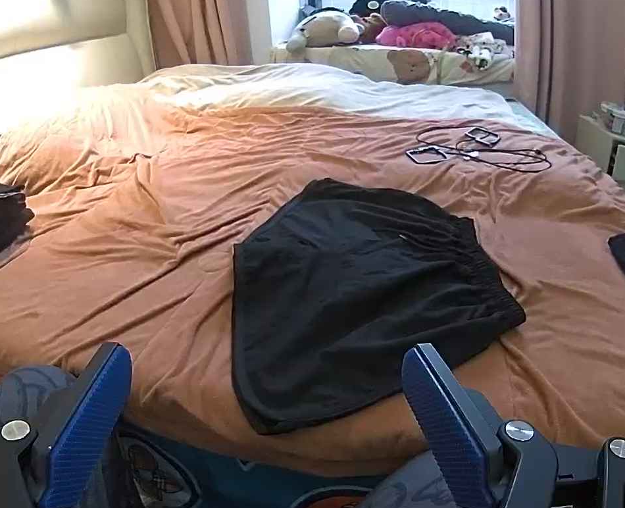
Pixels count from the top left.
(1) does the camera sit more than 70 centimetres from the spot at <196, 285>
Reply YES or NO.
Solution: NO
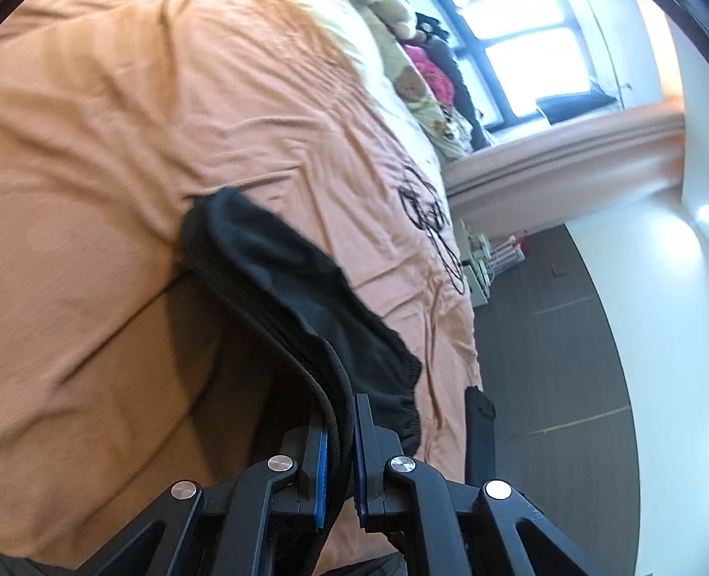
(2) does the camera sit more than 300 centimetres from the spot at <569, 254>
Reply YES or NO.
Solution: NO
